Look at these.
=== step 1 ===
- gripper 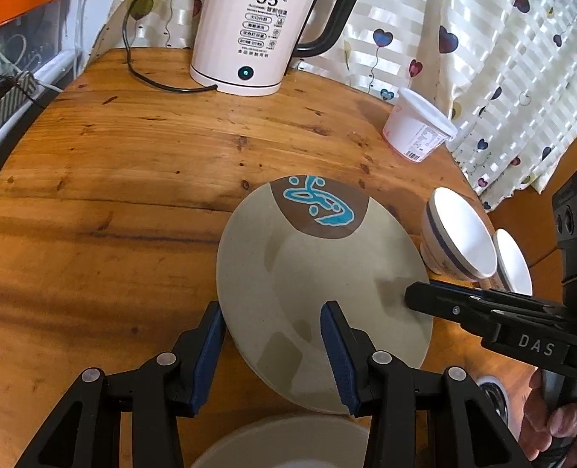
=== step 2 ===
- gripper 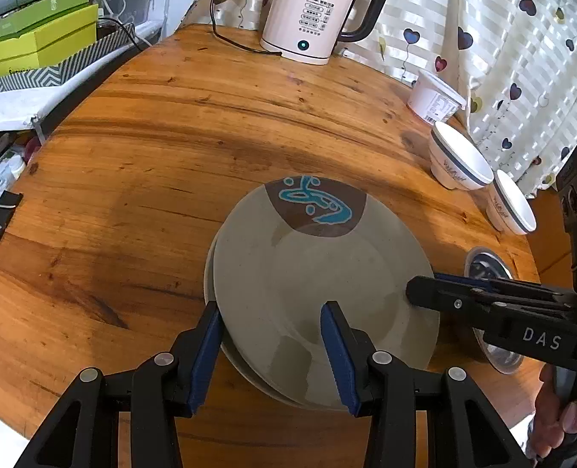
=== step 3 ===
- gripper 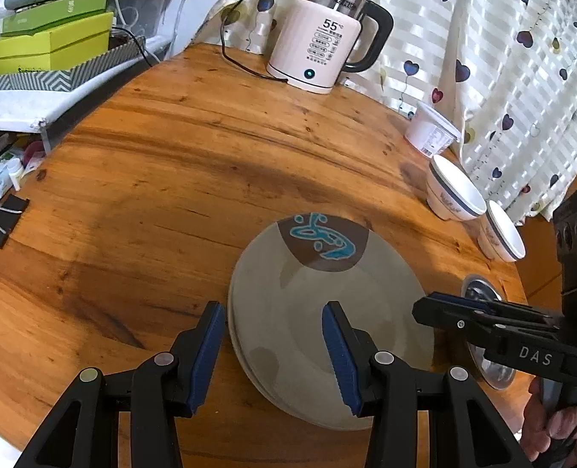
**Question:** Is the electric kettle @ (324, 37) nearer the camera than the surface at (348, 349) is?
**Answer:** No

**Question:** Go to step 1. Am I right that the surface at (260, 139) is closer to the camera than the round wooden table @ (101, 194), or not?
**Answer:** No

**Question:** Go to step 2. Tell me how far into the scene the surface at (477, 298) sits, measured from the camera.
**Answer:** 11.1 cm

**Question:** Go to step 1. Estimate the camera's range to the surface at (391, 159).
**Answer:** 36.8 cm

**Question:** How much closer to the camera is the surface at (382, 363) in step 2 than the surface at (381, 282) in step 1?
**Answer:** 9.0 cm

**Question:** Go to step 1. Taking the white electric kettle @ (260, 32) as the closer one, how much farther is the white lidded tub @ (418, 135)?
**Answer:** 9.8 cm

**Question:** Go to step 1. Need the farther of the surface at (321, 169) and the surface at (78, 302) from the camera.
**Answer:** The surface at (321, 169)

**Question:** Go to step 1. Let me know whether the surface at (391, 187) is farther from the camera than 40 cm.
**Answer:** No

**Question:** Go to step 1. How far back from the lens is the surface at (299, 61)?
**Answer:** 44.1 cm

